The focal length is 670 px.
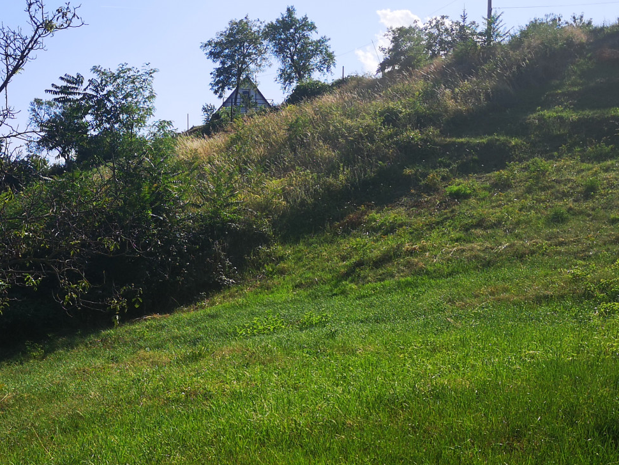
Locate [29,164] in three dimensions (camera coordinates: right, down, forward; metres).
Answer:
(-3.83, -0.91, 9.18)

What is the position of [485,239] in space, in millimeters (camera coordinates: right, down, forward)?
(4216, 208, 16547)

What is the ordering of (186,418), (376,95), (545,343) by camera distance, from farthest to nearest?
(376,95) > (545,343) > (186,418)

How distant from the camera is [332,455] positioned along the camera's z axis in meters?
4.79

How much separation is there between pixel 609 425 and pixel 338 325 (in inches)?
275

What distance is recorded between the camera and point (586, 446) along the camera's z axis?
449cm

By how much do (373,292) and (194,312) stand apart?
480 centimetres

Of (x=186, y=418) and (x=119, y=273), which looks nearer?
(x=186, y=418)

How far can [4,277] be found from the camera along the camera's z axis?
9.24m

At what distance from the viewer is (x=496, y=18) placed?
35.2 metres

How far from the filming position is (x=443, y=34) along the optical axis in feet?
137

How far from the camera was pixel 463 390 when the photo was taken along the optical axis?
614 centimetres

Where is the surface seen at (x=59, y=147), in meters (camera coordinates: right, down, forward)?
(-3.63, -1.21, 9.79)

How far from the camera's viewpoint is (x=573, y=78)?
28.6 m

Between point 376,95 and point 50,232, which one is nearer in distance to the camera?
point 50,232

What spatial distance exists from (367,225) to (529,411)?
15167mm

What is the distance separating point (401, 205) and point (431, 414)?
1593 cm

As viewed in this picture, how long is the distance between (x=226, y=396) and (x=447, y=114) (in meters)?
21.3

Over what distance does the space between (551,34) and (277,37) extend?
30.8 meters

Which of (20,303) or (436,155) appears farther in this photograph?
(436,155)

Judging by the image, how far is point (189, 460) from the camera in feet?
16.7

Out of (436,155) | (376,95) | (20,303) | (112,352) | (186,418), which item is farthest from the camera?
(376,95)

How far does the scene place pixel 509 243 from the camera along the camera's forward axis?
51.9 ft
